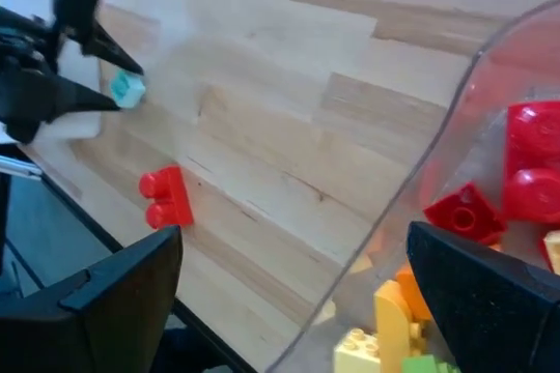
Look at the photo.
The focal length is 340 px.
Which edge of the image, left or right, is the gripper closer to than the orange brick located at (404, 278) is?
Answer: left
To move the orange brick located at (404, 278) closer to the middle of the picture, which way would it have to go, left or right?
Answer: left
